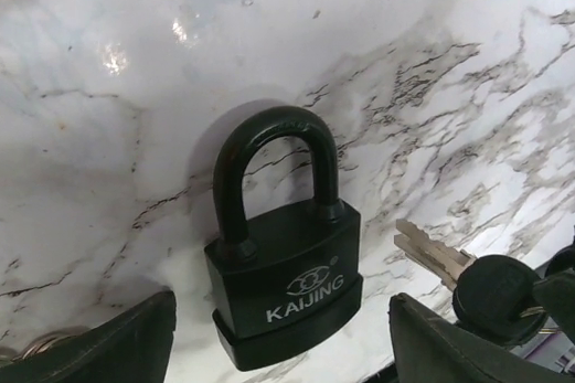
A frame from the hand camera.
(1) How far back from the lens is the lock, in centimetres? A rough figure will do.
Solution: roughly 13 centimetres
